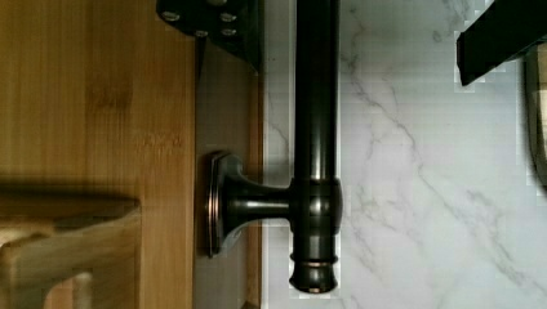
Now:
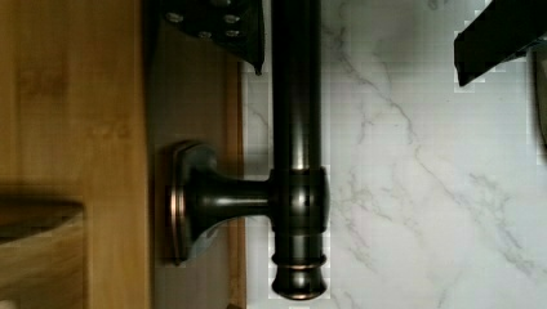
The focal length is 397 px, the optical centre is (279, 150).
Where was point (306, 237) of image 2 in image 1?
[320, 239]
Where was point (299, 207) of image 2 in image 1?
[317, 211]
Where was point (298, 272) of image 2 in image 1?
[313, 269]
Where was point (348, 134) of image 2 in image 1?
[358, 150]
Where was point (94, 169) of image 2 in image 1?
[150, 171]
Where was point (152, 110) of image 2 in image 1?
[199, 124]
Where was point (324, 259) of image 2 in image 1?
[335, 259]
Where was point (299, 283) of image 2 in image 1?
[314, 279]
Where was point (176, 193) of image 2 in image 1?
[212, 195]
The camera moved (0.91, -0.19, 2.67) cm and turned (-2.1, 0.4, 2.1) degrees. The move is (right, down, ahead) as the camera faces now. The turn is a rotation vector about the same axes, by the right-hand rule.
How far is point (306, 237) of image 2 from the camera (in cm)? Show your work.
Match in image 1: (320, 239)
Lens distortion: small
With the camera's turn undone = (320, 239) rotated by (2.1, -0.4, -2.1) degrees = (320, 222)
Disparity in y = 222 - 237 = -15 px
Pixels from centre = 222 - 150 = 72 px
Depth = (focal length × move down - pixels from centre × move ahead) / disparity = (397 × (-0.19) - 72 × 2.67) / (-15) = (-75.43 - 192.24) / (-15) = -267.67 / (-15) = 17.8 cm
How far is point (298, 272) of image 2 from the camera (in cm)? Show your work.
Match in image 1: (313, 269)
Lens distortion: small
With the camera's turn undone = (313, 269) rotated by (2.1, -0.4, -2.1) degrees = (314, 252)
Disparity in y = 252 - 272 = -20 px
Pixels from centre = 252 - 150 = 102 px
Depth = (focal length × move down - pixels from centre × move ahead) / disparity = (397 × (-0.19) - 102 × 2.67) / (-20) = (-75.43 - 272.34) / (-20) = -347.77 / (-20) = 17.4 cm
